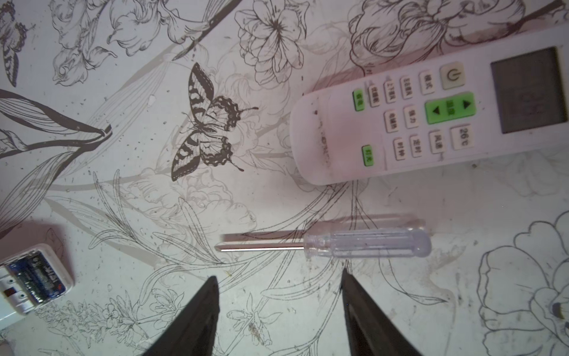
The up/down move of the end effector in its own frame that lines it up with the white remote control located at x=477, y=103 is 7cm up.
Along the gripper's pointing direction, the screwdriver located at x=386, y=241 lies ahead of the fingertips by 4cm.
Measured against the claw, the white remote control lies right.
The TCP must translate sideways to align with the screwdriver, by 7cm right.
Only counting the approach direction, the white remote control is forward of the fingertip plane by 5cm.
